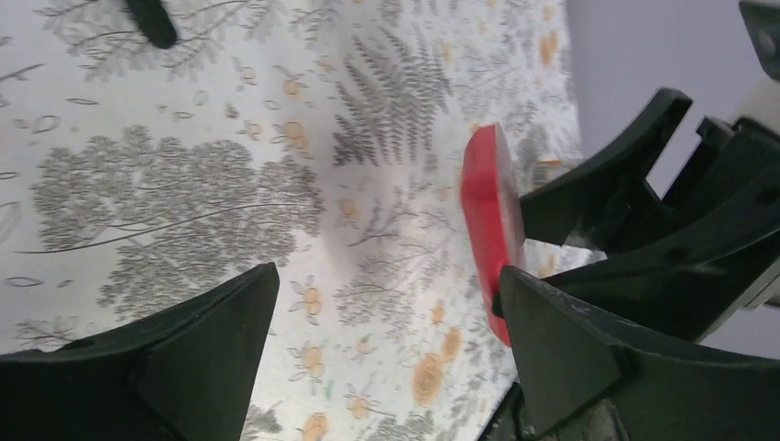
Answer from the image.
The left-right offset of the box seen at [487, 211] with respect to the end effector is 0.043 m right.
For the fingertips to be even with the box seen at [487, 211], the arm must advance 0.031 m.
